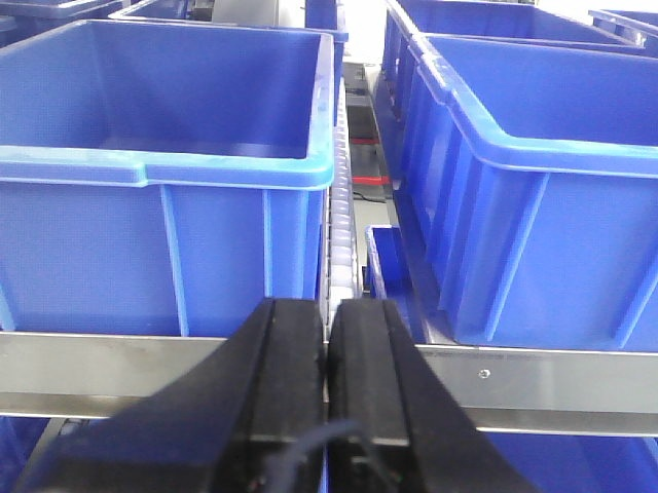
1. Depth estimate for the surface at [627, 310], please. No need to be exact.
I'd estimate 37cm.
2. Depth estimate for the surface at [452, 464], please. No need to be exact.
I'd estimate 6cm.
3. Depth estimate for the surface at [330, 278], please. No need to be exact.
I'd estimate 51cm.
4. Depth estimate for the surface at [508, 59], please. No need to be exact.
I'd estimate 64cm.
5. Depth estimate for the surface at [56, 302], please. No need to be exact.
I'd estimate 37cm.
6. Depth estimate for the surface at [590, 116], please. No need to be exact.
I'd estimate 66cm.
